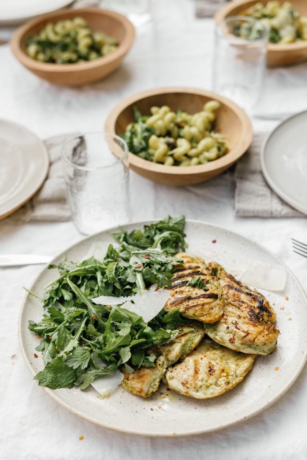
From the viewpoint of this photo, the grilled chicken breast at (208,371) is 66 centimeters away.
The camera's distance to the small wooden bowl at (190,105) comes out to 93 centimeters.
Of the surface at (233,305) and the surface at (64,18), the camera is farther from the surface at (64,18).
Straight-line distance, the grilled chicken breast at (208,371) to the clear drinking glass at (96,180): 25 centimeters.
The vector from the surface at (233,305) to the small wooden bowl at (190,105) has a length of 33 centimeters.
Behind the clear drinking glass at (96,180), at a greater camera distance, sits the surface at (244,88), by 21 centimeters.
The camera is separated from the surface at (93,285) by 72 centimeters.
